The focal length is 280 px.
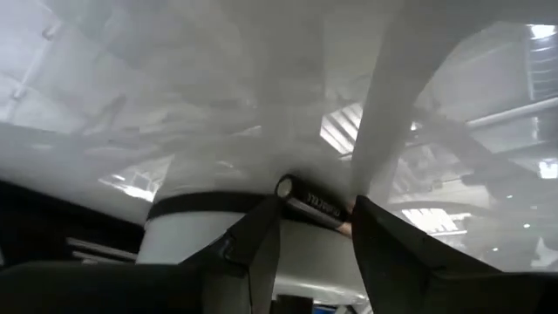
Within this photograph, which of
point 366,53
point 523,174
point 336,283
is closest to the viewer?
point 366,53

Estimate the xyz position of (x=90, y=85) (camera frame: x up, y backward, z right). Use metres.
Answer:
(0.019, -0.070, -0.048)

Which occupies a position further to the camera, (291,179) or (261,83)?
(291,179)

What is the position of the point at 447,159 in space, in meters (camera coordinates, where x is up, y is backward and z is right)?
(0.000, -0.082, 0.048)

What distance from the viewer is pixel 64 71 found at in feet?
0.220

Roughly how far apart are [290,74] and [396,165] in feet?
0.155

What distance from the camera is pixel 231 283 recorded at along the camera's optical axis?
0.045m

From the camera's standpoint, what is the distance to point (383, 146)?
80 millimetres

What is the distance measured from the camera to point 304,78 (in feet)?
0.202

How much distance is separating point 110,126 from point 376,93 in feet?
0.253

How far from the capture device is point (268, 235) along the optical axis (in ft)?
0.246

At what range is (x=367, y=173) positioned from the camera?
0.306 ft

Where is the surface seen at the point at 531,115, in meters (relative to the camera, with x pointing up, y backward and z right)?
(0.010, -0.063, 0.057)

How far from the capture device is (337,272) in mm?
111

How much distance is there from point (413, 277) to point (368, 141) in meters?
0.036

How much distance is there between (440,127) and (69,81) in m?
0.094

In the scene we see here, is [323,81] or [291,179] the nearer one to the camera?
[323,81]

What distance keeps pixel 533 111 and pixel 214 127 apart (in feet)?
0.254

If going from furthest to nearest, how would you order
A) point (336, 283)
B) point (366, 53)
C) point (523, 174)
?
1. point (336, 283)
2. point (523, 174)
3. point (366, 53)

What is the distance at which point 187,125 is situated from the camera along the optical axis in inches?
3.19

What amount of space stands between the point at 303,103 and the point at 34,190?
0.156m

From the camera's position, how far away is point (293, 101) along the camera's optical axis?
0.068m

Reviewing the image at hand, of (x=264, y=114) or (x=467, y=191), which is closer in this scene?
(x=264, y=114)
